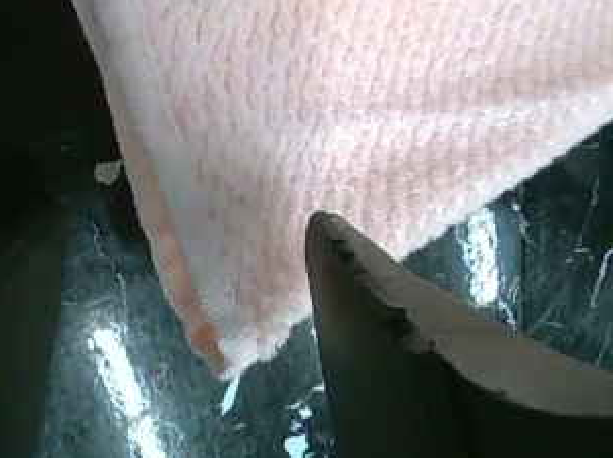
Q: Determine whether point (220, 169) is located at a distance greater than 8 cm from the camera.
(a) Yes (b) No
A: a
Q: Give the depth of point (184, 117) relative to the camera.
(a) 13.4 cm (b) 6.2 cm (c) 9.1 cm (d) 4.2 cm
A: a
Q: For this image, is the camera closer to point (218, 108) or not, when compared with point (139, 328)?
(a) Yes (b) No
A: a
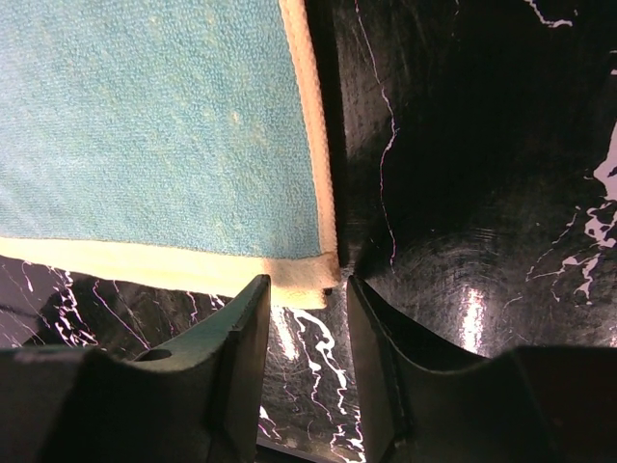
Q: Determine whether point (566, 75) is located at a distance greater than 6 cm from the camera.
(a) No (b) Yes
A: b
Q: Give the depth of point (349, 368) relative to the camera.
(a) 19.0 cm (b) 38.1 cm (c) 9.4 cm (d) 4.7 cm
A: a
